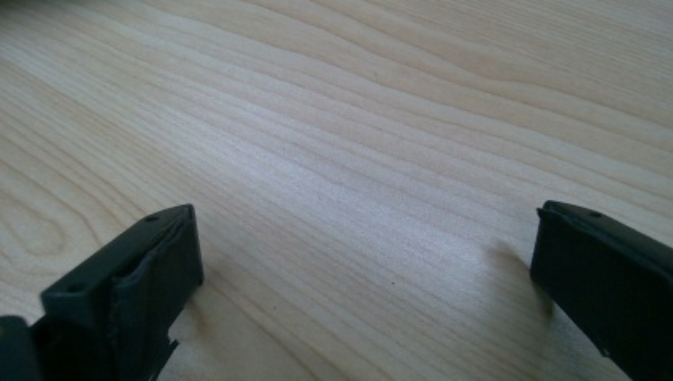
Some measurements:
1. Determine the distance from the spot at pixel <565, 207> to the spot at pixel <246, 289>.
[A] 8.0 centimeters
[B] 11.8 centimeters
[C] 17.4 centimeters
[A] 8.0 centimeters
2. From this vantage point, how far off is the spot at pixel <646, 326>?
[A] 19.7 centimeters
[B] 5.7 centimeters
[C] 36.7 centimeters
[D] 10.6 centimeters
[B] 5.7 centimeters
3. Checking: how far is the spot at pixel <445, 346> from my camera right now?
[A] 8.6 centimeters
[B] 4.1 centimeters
[A] 8.6 centimeters
